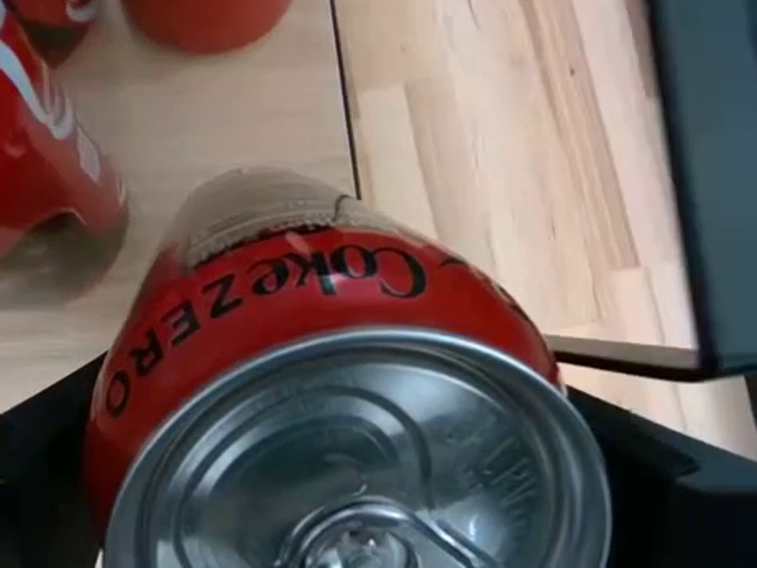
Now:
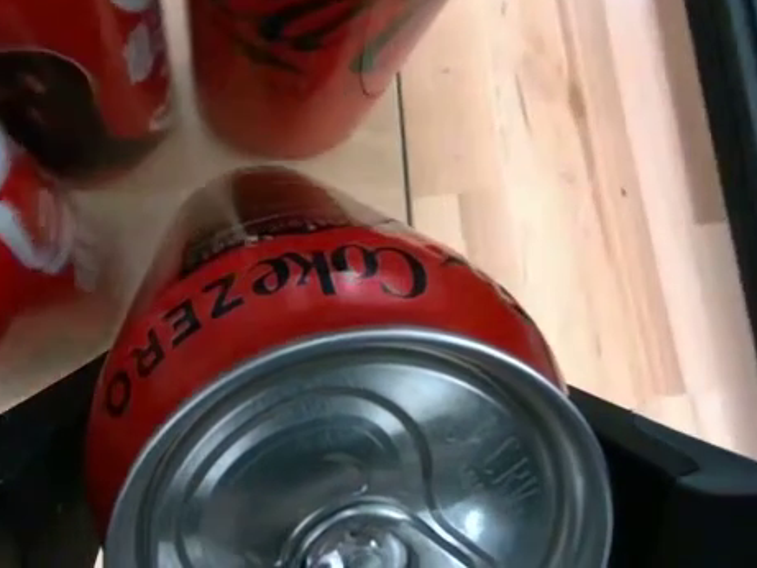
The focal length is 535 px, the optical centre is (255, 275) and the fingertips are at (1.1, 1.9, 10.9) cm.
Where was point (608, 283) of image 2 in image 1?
[560, 163]
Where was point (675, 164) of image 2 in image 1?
[623, 32]
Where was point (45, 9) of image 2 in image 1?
out of view
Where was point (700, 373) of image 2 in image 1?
[654, 243]
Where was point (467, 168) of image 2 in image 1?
[412, 60]
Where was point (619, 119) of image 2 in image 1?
out of view
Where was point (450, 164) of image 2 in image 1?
[393, 55]
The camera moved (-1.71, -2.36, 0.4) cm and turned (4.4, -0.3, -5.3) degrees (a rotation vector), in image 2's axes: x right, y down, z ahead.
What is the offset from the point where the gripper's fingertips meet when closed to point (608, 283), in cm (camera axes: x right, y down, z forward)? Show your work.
Match in image 1: (560, 163)
Lens distortion: small
With the camera's turn undone = (560, 163) rotated by (-4.4, 0.3, 5.3) degrees = (567, 233)
Disparity in y = 233 - 283 = -50 px
Pixels from centre = 233 - 275 = -42 px
Depth = (focal length × move down - pixels from centre × move ahead) / disparity = (535 × (-2.36) - (-42) × 0.4) / (-50) = (-1262.6 - (-16.8)) / (-50) = -1245.8 / (-50) = 24.9 cm
Right of the camera ≈ 16.7 cm
Down from the camera ≈ 0.4 cm
From the fingertips = (right, down, depth) - fingertips = (16.7, 0.4, 24.9) - (1.1, 1.9, 10.9) = (15.6, -1.5, 14.0) cm
Between the fingers? no
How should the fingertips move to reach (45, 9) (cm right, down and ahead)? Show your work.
Match in image 1: out of view, so can't triangulate
Depth ≈ 9.2 cm
Right of the camera = (x - centre x) × depth / focal length = (45 - 255) × 9.2 / 535 = -3.6 cm
Down from the camera = (y - centre y) × depth / focal length = (9 - 275) × 9.2 / 535 = -4.6 cm
From the fingertips = (right, down, depth) - fingertips = (-3.6, -4.6, 9.2) - (1.1, 1.9, 10.9) = (-4.7, -6.5, -1.7) cm
Between the fingers? no
